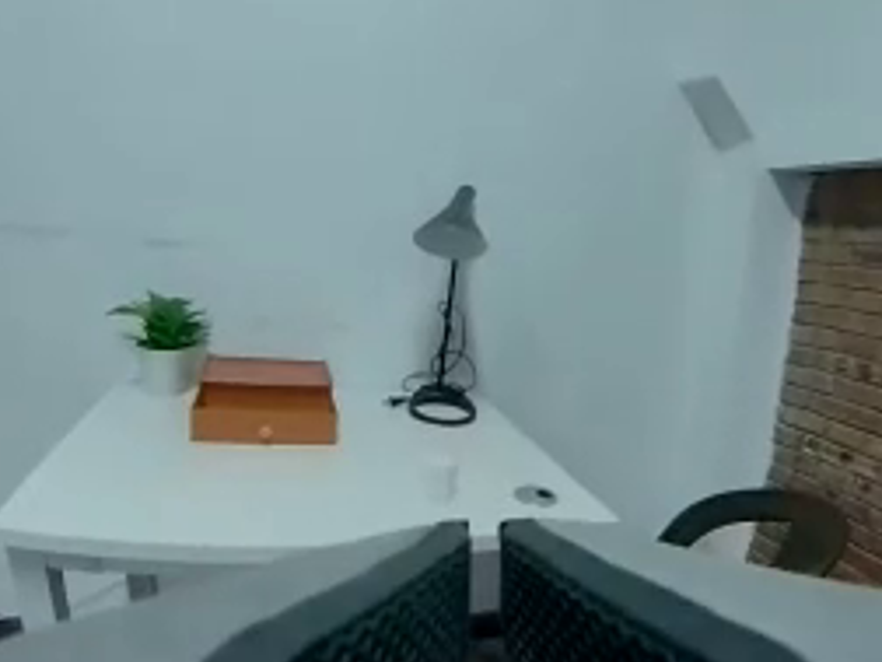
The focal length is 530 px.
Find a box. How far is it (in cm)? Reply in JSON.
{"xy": [246, 397], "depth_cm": 92.1}
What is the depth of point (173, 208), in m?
1.021
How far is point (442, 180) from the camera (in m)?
1.222
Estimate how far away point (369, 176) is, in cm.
116.3
